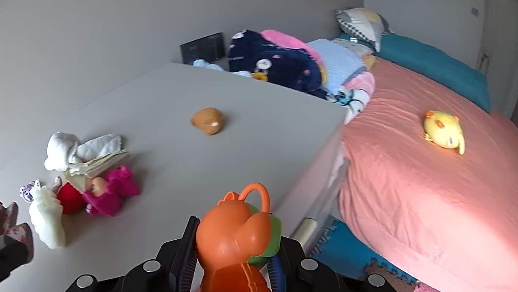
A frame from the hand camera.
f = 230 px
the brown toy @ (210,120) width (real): 1.7 inches
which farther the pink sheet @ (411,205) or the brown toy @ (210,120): the pink sheet
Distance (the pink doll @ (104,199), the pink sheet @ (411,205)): 32.3 inches
